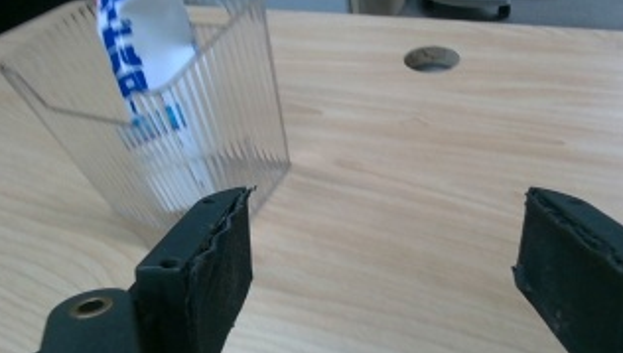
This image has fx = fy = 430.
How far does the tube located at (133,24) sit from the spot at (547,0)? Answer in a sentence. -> Measured in 3D, the distance from the spot at (547,0) to the tube located at (133,24) is 2000 mm.
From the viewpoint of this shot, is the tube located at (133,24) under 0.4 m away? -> yes
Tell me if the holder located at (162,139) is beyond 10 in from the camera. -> no
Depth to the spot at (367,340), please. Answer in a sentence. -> The depth of the spot at (367,340) is 195 mm.
